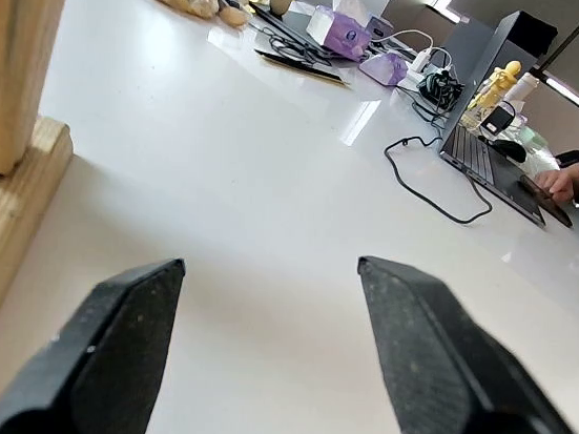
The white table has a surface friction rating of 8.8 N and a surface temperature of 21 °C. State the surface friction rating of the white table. 8.8 N
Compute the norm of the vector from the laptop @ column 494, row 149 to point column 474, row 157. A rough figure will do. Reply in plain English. Looks like 0.19m.
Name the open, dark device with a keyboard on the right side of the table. A laptop
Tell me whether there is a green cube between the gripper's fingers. No, there is nothing between the fingers but the bare table.
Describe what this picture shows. A gripper's two dark fingers reach over a glossy white table with a wooden object at the left and electronics, cables and purple-and-white packages toward the far side.
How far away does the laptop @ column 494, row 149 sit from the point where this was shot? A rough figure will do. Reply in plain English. I'd say 0.84m.
